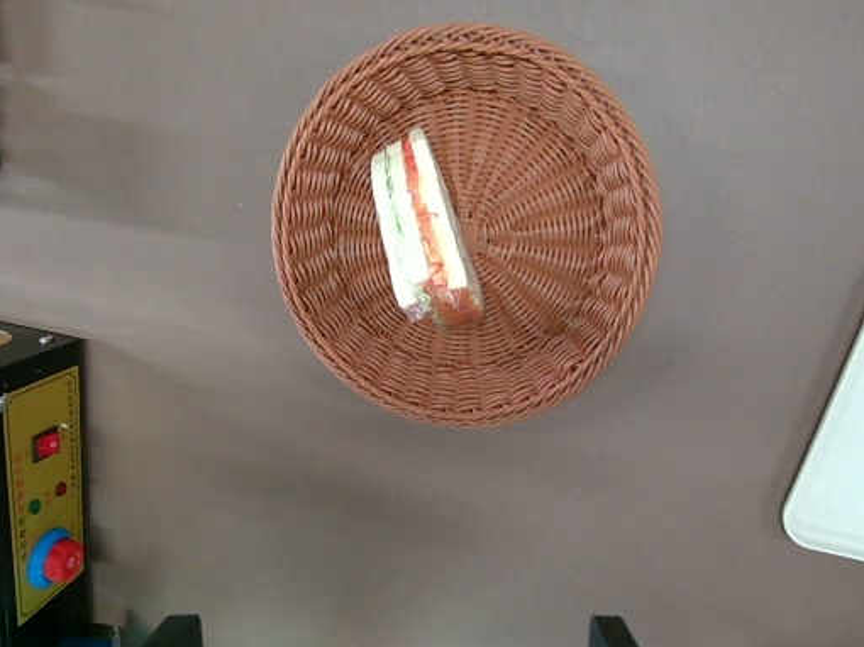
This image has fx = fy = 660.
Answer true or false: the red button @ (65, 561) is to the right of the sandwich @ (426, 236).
False
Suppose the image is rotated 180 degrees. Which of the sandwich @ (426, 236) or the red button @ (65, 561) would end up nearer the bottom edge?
The sandwich
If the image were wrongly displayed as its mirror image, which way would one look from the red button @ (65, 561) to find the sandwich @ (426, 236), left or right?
Left
